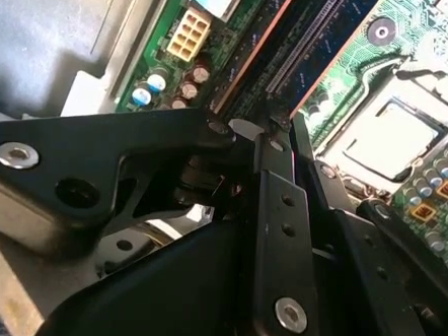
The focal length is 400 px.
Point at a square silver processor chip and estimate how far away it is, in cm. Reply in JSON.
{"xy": [403, 125], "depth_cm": 18.5}
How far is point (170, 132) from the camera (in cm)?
10.1
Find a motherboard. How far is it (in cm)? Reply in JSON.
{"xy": [401, 105], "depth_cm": 18.0}
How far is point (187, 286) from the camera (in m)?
0.068
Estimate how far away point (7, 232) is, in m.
0.067
